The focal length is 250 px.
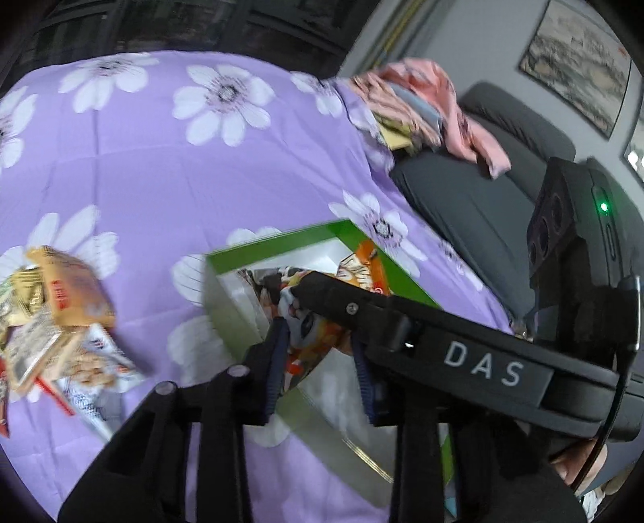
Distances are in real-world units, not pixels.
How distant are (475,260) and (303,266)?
1.904 feet

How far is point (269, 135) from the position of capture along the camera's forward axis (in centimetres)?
50.2

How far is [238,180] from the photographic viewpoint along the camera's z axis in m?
0.402

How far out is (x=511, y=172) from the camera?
2.095ft

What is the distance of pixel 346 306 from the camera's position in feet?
0.299

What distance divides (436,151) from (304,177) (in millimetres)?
533

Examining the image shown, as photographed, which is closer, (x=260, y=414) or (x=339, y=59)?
(x=260, y=414)

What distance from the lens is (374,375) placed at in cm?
7.7

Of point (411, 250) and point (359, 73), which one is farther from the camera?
point (359, 73)

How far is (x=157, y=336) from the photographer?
0.184 m

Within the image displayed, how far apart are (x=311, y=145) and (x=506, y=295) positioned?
2.303 ft

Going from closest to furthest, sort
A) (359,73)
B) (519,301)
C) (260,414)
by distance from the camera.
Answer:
(260,414) < (519,301) < (359,73)

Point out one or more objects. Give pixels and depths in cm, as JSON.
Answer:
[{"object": "panda-print snack packet", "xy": [310, 326], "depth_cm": 12.4}, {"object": "green-rimmed box", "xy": [282, 241], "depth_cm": 25.5}, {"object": "purple floral cloth", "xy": [161, 161], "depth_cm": 34.2}]

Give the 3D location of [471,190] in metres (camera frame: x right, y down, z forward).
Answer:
(0.474, -0.232, 0.657)

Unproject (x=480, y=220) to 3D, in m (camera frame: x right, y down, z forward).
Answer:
(0.481, -0.130, 0.633)

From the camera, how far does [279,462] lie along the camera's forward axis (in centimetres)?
15.1

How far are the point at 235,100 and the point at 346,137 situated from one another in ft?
1.014

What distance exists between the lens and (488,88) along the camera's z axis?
0.696 meters
